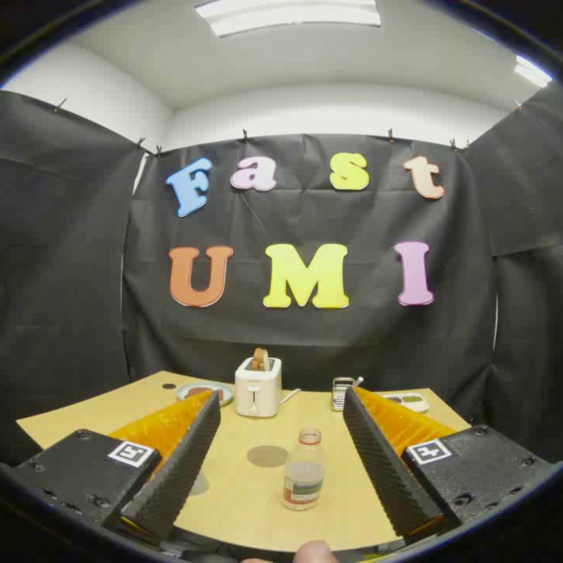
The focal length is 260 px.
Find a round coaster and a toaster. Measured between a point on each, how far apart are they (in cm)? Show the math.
Round coaster: at (267, 455), depth ≈ 47.7 cm
Toaster: at (258, 386), depth ≈ 66.9 cm
Gap across the image ≈ 13.4 cm
Depth gap = 66.9 - 47.7 = 19.2 cm
Straight-line distance = sqrt(gap across the image^2 + depth gap^2) = sqrt(13.4^2 + 19.2^2) = 23.4 cm
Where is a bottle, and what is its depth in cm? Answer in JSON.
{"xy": [303, 471], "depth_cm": 27.3}
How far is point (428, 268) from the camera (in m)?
0.934
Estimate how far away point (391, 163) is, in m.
1.032
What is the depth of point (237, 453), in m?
0.478
